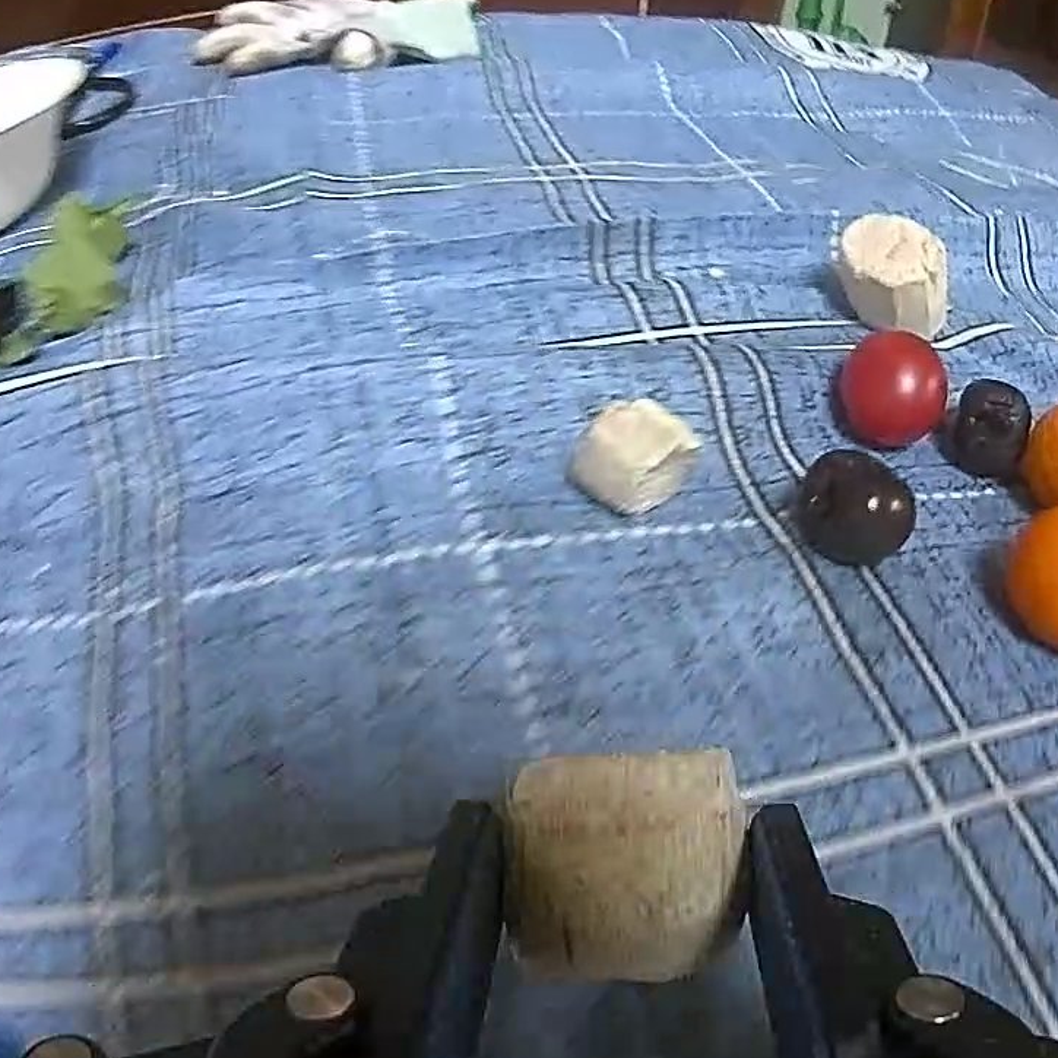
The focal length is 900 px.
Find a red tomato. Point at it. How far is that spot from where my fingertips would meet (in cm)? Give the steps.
Where the fingertips would meet: pixel (624, 831), depth ≈ 13.1 cm
Red tomato: pixel (890, 386), depth ≈ 22.1 cm
Forward = object depth − fingertip depth = 22.1 − 13.1 = 9.0 cm
Right of the fingertips ≈ 6.8 cm
Down from the fingertips ≈ -8.9 cm
Total distance = √(forward² + right² + down²) = √(9.0² + 6.8² + (-8.9)²) = 14.4 cm
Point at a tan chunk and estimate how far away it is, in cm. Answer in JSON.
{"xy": [621, 862], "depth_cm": 10.4}
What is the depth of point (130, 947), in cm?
12.7
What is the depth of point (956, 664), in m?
0.187
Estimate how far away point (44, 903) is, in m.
0.129
